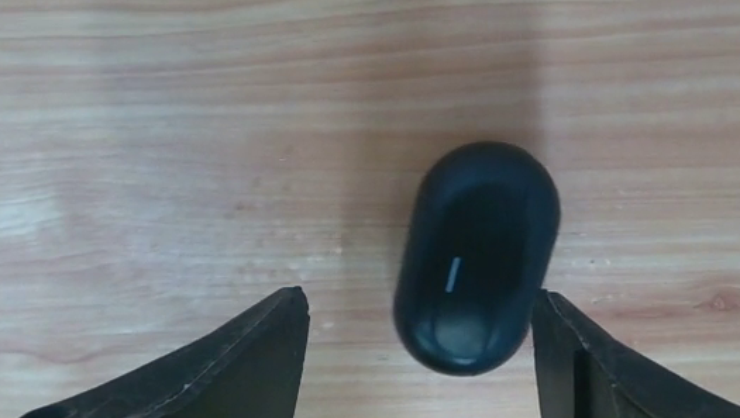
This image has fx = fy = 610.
In terms of distance from the camera, by what margin does pixel (488, 417) exceed pixel (412, 217)? Answer in a sentence. -> Pixel (488, 417) is 3.0 cm farther back.
In terms of distance from the camera, by what margin does pixel (33, 341) exceed pixel (561, 41)? Answer in a sentence. -> Pixel (33, 341) is 3.0 cm farther back.
please estimate depth for pixel (572, 234)
Answer in a sentence. -> It's about 17.5 cm away.
Find the depth of pixel (726, 261). Answer in a sentence. -> I'd say 17.6 cm.
What's the camera's distance to pixel (605, 323)? Tell me briefly. -> About 18.3 cm from the camera.
